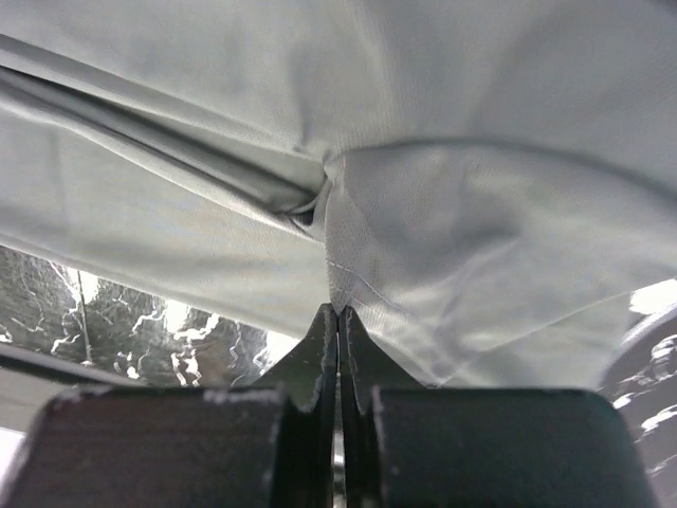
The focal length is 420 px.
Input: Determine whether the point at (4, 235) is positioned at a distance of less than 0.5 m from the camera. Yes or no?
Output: yes
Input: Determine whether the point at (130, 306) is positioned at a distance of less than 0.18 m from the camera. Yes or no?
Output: no
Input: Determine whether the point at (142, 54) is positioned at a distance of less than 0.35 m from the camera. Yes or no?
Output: yes
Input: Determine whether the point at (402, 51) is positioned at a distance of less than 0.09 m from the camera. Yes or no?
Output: no
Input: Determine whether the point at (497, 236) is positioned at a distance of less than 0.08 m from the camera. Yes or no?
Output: no
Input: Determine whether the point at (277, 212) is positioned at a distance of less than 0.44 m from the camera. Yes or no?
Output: yes
